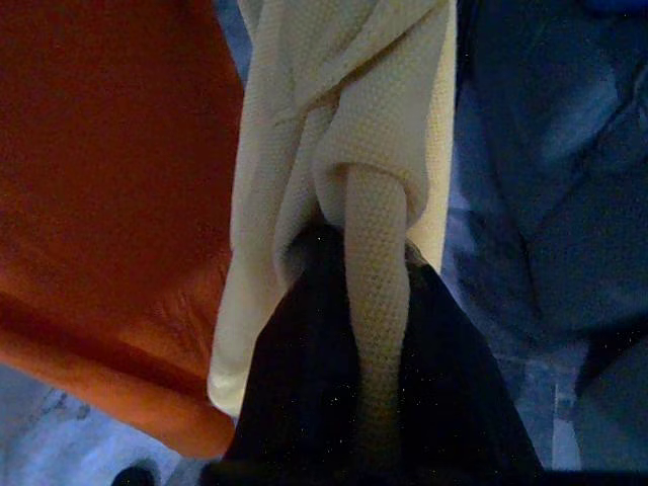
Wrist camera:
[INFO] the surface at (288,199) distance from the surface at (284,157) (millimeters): 9
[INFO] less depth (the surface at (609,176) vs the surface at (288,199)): surface at (288,199)
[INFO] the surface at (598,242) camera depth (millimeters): 519
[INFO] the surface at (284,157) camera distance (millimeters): 85
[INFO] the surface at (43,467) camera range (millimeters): 615
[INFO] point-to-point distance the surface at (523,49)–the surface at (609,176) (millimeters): 223
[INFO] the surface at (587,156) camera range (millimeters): 509
